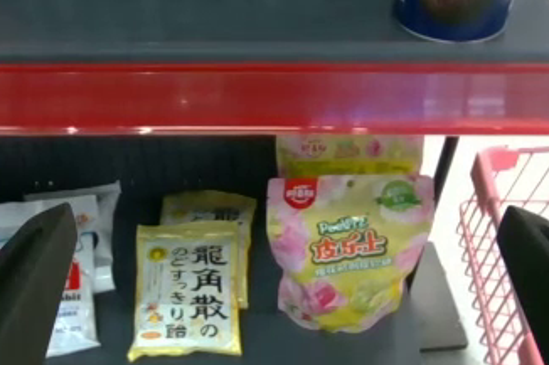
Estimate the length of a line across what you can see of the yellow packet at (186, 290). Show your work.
Actual span ≈ 12.2 cm
Opposite edges: (137, 292), (235, 290)
Span in pixels = √((235 - 137)² + (292 - 290)²) = 98 px
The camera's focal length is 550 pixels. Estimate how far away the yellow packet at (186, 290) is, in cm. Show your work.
Depth = focal length × actual span / span in pixels = 550 × 12.2 / 98 = 68.5 cm
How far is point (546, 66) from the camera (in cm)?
29.2
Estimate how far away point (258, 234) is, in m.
0.780
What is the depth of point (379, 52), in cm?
29.6
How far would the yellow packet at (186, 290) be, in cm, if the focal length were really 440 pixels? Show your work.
Depth = focal length × actual span / span in pixels = 440 × 12.2 / 98 = 54.8 cm
